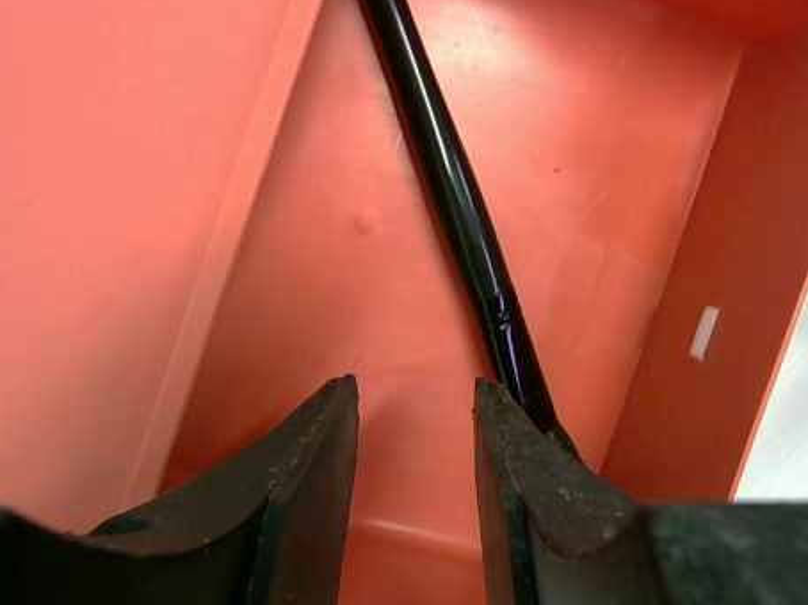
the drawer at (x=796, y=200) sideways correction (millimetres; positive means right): +95
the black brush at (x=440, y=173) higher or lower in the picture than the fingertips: higher
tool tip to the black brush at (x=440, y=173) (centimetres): 7.3
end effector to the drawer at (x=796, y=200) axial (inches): 2.0
